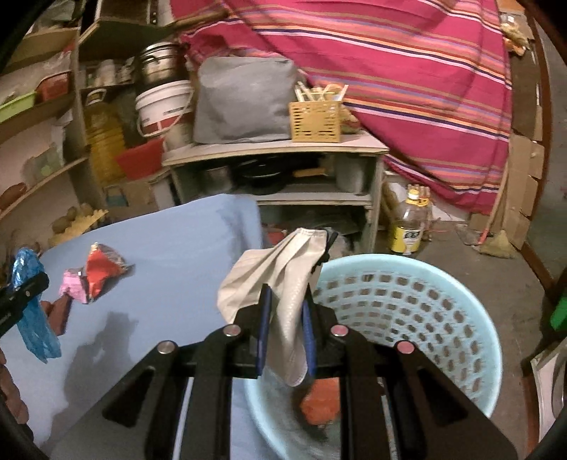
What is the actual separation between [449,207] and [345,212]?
73.5 centimetres

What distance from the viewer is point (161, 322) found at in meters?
0.212

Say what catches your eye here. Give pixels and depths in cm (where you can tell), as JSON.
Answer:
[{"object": "light blue basket", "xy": [460, 283]}, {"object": "red wrapper", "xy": [101, 266], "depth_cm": 24.8}, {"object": "white mask", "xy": [279, 287], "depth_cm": 11.5}]

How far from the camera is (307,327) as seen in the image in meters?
0.082

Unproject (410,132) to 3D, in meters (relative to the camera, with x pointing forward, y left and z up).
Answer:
(0.803, -0.581, 0.461)

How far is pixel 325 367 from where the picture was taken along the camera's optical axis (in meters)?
0.060

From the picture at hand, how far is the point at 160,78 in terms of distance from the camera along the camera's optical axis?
0.670 metres

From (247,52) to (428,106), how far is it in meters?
0.863

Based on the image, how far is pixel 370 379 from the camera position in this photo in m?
0.049

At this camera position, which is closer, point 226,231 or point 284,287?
point 284,287

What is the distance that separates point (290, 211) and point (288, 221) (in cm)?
4.5

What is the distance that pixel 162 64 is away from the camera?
2.075 ft

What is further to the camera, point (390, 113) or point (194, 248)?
point (390, 113)

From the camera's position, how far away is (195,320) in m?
0.214

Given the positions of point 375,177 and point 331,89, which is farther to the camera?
point 331,89

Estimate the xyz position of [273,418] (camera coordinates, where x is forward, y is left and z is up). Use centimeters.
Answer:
(11.2, 0.8, -13.2)

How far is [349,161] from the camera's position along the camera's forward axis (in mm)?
689

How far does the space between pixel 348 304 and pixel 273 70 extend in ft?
2.315
